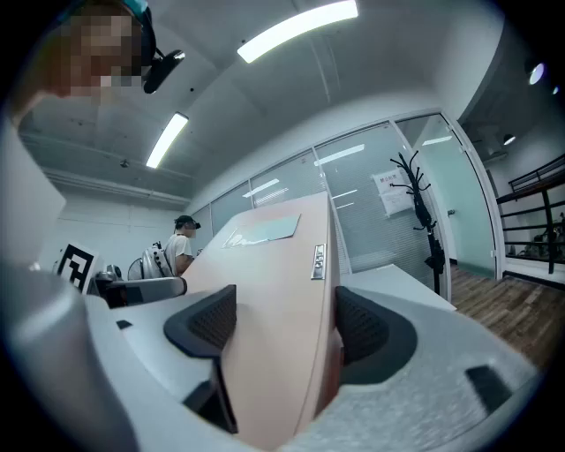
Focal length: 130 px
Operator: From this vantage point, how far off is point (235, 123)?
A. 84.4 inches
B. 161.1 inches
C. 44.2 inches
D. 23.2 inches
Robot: A
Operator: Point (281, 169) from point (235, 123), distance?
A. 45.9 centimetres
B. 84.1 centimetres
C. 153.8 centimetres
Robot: C
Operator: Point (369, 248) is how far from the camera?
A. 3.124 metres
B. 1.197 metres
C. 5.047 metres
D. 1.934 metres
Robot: B
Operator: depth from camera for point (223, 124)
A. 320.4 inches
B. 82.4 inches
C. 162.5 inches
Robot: B
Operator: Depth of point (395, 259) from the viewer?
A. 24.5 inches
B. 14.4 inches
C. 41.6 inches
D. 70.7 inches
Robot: C
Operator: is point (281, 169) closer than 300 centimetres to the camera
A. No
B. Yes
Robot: B
